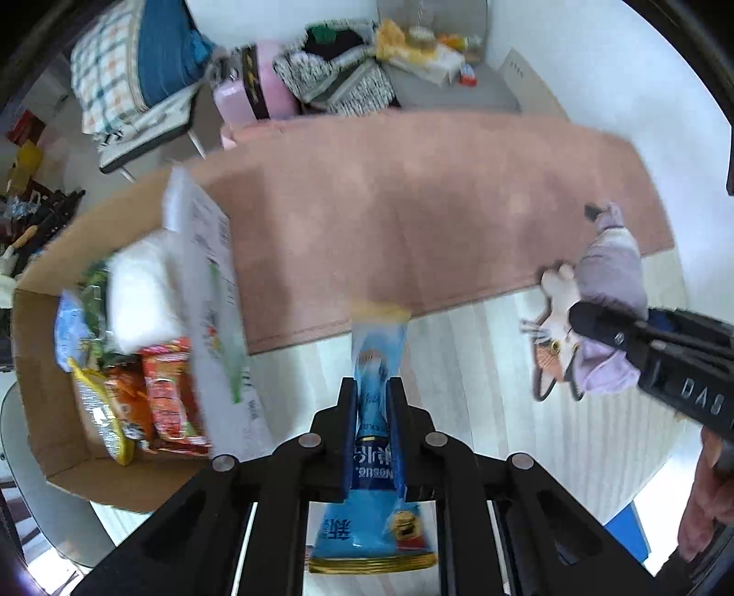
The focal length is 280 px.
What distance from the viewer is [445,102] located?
2.050 ft

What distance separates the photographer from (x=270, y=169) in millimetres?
282

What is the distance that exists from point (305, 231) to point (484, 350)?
0.228m

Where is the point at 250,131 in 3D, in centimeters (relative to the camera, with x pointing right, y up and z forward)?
(-35.4, 53.8, 66.0)

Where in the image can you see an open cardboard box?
[55,275]

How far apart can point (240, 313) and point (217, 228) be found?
8.9cm

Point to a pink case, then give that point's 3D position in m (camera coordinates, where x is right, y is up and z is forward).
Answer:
[271, 87], at (-0.276, 0.630, 0.570)

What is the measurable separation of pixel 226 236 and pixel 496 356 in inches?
12.41

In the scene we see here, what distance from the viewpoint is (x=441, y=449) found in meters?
0.071

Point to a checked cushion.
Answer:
(119, 69)

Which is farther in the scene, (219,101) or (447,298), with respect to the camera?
(219,101)

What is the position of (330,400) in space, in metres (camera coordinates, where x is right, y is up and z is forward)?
(-0.039, -0.089, 0.269)

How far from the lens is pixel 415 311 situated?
282 mm

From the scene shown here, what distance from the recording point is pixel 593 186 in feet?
1.044

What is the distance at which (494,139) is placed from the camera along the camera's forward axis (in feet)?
1.007

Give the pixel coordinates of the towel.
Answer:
(606, 271)

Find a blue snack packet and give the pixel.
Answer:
(377, 362)

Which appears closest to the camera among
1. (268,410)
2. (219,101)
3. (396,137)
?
(268,410)

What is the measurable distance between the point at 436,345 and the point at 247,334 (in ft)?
0.627

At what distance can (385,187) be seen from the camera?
0.289m

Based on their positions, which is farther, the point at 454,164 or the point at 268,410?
the point at 454,164

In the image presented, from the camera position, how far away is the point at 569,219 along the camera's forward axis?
307 millimetres
